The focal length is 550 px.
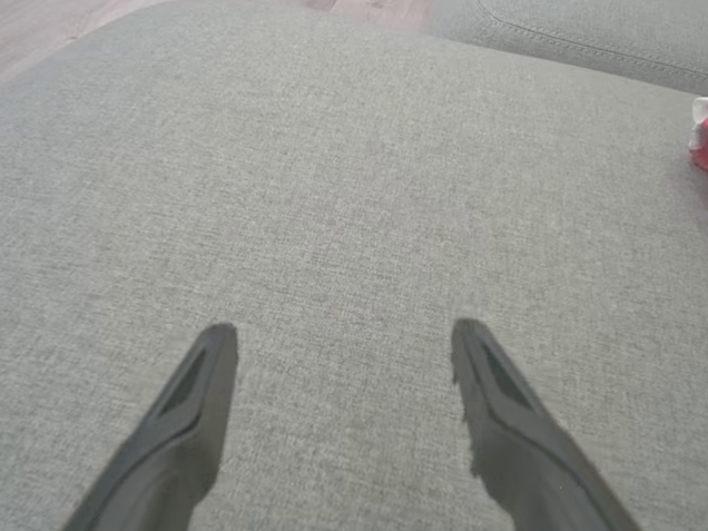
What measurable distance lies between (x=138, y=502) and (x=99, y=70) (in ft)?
0.93

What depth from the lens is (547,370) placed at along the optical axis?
171 millimetres

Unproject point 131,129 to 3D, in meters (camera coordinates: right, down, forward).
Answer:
(-0.100, -0.061, 0.245)

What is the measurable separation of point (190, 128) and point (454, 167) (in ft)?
0.39

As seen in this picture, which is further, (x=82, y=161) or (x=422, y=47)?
(x=422, y=47)

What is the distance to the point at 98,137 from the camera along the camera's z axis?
0.24m

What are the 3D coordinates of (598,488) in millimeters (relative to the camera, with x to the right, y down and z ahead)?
(31, 28, 67)

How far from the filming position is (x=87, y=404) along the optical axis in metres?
0.15

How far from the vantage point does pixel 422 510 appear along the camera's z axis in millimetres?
139

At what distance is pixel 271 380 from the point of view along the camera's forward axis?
0.519ft

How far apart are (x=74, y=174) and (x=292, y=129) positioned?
0.313ft

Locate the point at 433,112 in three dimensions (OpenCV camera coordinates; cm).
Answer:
(4.0, -7.7, 27.9)

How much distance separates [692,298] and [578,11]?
0.43 m

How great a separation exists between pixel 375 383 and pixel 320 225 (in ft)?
0.23

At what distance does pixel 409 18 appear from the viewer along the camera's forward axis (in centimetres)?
140.5

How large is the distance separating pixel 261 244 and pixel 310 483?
8.9cm

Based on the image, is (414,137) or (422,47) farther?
(422,47)

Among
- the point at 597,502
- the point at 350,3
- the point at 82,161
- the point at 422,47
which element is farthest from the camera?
the point at 350,3

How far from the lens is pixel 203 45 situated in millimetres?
321

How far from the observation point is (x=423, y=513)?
13.8cm

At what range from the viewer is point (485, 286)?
7.61 inches

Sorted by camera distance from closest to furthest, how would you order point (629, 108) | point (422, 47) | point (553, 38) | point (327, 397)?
point (327, 397)
point (629, 108)
point (422, 47)
point (553, 38)

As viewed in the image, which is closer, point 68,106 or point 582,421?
point 582,421
